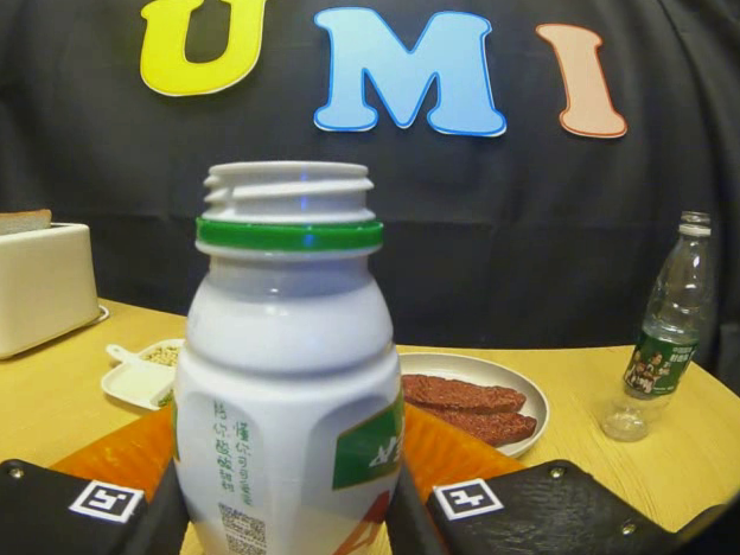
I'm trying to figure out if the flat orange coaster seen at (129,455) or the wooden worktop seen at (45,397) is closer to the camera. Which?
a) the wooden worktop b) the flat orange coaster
b) the flat orange coaster
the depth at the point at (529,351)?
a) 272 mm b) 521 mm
b) 521 mm
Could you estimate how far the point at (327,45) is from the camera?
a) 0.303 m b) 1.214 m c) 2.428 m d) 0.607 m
d) 0.607 m
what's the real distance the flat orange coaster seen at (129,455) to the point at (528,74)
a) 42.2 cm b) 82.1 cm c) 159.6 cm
b) 82.1 cm
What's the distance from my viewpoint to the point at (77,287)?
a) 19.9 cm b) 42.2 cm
b) 42.2 cm
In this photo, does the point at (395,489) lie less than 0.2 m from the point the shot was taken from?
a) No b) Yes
b) Yes
